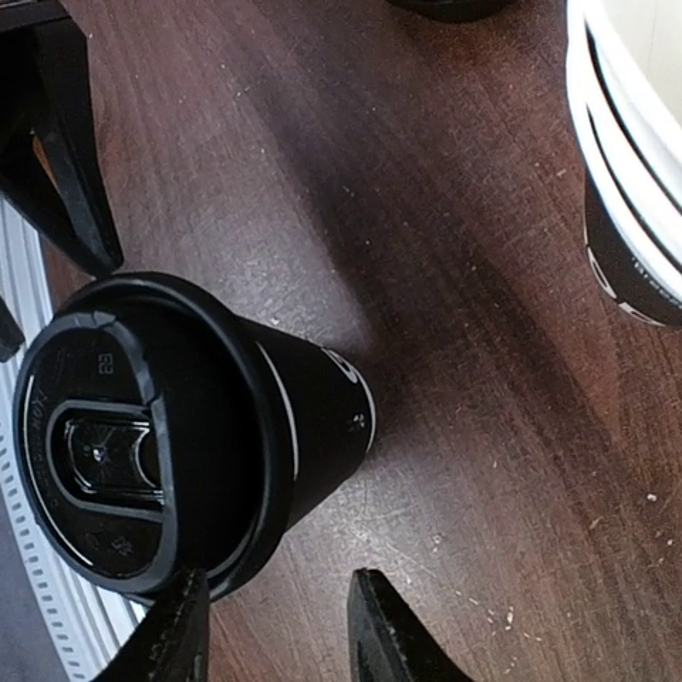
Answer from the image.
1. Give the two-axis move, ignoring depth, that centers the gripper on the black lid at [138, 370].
Shift 2.8 centimetres to the left and 4.3 centimetres up.
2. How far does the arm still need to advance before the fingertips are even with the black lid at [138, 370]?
Estimated 2.2 centimetres.
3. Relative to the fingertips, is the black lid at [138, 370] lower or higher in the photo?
The black lid at [138, 370] is higher in the photo.
